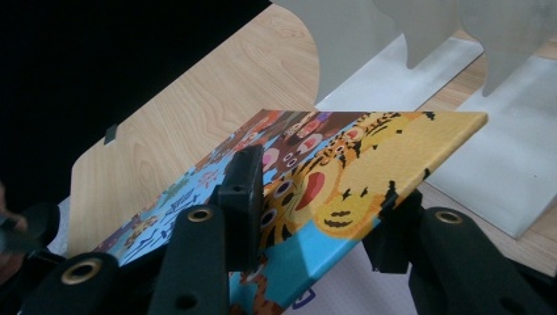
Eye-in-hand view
**Question:** Is the spot at (191, 99) more remote from the camera than the spot near (367, 151)?
**Answer:** yes

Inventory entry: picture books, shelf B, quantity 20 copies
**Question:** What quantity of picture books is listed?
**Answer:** The listed quantity is 20 copies.

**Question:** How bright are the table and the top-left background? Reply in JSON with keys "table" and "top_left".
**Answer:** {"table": "moderately lit", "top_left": "very dark"}

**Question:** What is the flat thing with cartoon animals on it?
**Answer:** A children's book

**Question:** how about the spot at (293, 250), is it farther than 10 cm from the camera
**Answer:** no

**Question:** Does the spot at (226, 116) appear closer to the camera than the spot at (414, 156) in this picture?
**Answer:** no

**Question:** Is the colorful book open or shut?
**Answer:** The colorful book is shut.

**Question:** I need to know which of the spot at (58, 85) and the spot at (377, 181) is farther from the camera. Tell me briefly.
**Answer:** I'd go with the spot at (58, 85).

